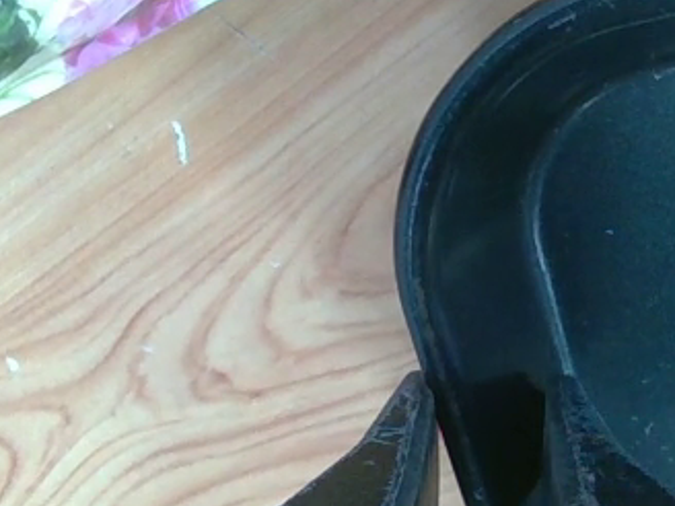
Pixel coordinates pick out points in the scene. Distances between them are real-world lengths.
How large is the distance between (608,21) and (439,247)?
4.3cm

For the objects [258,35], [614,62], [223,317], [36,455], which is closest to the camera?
[614,62]

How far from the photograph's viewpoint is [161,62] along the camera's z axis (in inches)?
6.19

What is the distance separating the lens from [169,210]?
0.167 m

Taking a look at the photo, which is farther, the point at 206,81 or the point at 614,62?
the point at 206,81

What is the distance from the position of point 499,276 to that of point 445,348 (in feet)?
0.048

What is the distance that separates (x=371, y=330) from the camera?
16.0cm

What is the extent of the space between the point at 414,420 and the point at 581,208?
4.5cm

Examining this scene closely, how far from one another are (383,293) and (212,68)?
4.7 cm

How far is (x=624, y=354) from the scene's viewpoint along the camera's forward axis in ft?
0.466

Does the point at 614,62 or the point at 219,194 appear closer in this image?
the point at 614,62

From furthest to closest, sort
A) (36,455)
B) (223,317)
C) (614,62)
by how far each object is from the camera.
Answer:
(36,455)
(223,317)
(614,62)

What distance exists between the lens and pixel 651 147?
0.131 metres

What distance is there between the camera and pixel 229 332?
0.561 feet

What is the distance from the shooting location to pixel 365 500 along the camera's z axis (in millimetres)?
92

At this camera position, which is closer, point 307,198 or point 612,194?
point 612,194

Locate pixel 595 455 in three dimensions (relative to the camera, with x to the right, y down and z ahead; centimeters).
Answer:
(3.1, 2.4, 10.2)

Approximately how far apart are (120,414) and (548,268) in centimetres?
9.4

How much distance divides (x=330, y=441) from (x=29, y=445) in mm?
68

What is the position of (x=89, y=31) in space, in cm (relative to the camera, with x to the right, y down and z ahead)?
(-3.7, -3.4, 14.6)

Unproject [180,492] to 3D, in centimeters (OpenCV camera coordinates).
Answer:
(-3.1, 4.9, 18.9)

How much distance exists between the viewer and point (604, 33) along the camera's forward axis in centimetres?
12.5

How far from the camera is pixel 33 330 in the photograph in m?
0.187
